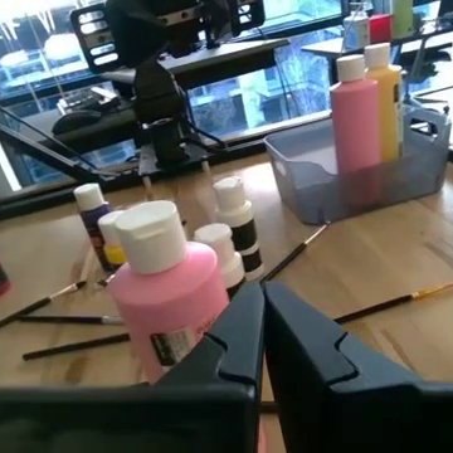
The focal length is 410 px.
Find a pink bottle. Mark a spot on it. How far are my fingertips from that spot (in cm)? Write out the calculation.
Where the fingertips would meet: at (270, 298), depth ≈ 10.9 cm
Pink bottle: at (166, 290), depth ≈ 16.8 cm
Ahead = object depth - fingertip depth = 16.8 - 10.9 = 5.9 cm
Right of the fingertips ≈ -3.7 cm
Down from the fingertips ≈ 0.7 cm
Straight-line distance = sqrt(ahead^2 + right^2 + down^2) = sqrt(5.9^2 + (-3.7)^2 + 0.7^2) = 7.0 cm
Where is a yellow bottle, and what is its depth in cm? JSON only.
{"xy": [381, 71], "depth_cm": 45.0}
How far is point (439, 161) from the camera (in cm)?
46.1
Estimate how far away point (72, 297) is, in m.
0.443
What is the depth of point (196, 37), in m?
0.402
